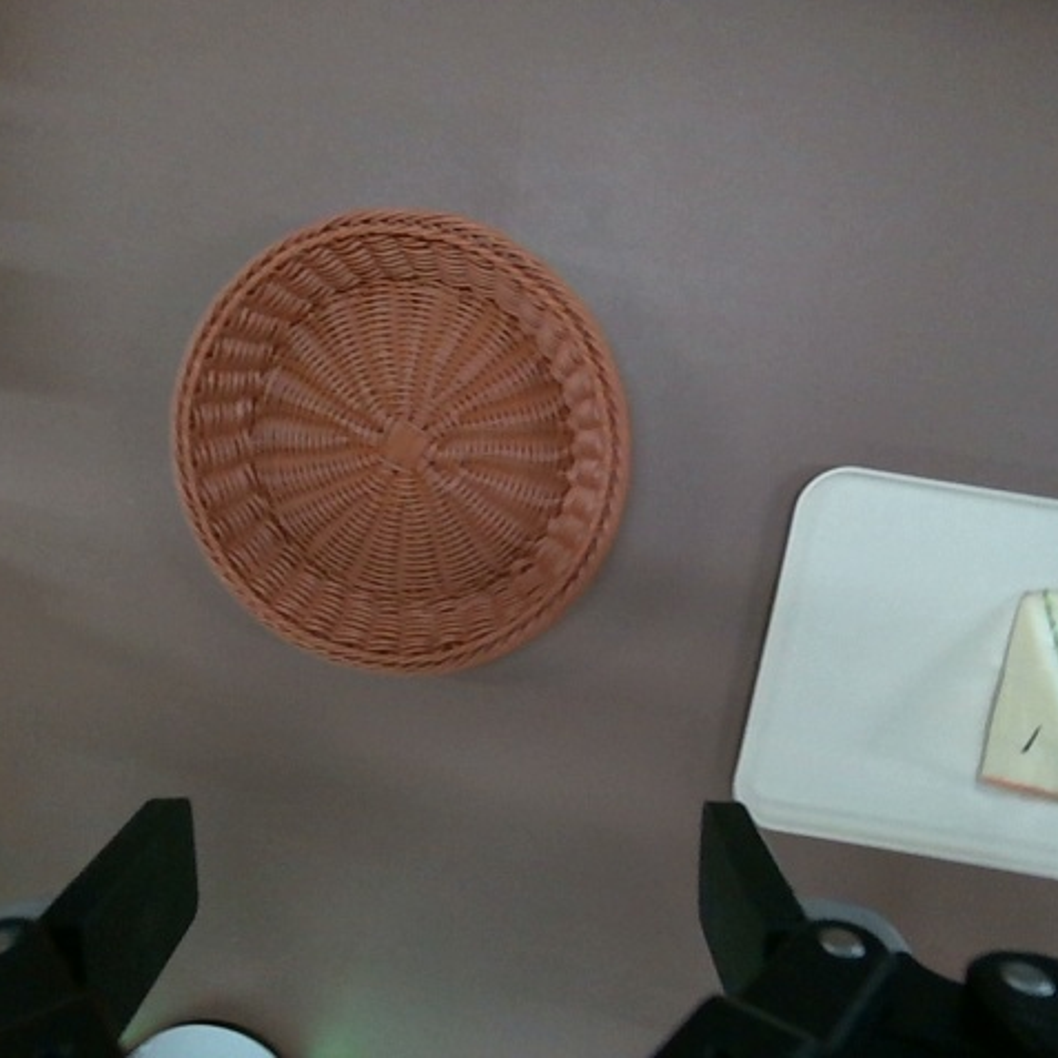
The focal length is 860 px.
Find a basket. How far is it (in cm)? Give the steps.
Pixel: (402, 435)
Endpoints: (402, 211), (402, 670)
Span in the image = 670 - 211 = 459 px
Actual span ≈ 28.9 cm
Distance from the camera = focal length · actual span / span in the image = 860 · 28.9 / 459 = 54.1 cm
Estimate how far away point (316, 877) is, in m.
0.665
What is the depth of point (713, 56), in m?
0.536
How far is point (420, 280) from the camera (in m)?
0.559
